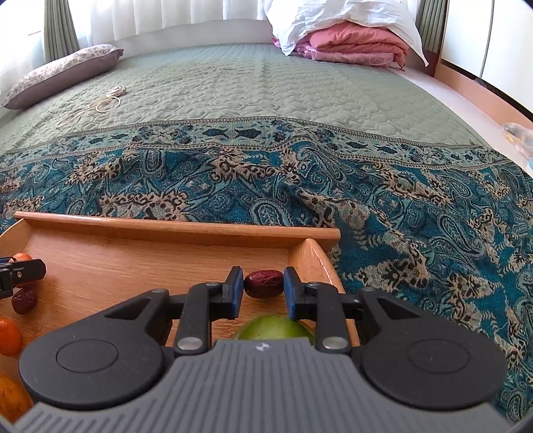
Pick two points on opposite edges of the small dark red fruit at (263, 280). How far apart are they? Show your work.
Actual size ~ 1.6 cm
Endpoints: (263, 270), (263, 298)
Apparent size = 298 - 270 = 28 px
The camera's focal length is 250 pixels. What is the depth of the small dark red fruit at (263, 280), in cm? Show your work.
Distance from the camera = focal length * actual size / apparent size = 250 * 1.6 / 28 = 14.3 cm
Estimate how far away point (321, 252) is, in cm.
18.3
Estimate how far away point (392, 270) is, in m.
0.196
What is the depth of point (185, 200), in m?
0.258
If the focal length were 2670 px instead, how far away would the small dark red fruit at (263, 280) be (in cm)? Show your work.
Distance from the camera = focal length * actual size / apparent size = 2670 * 1.6 / 28 = 152.6 cm
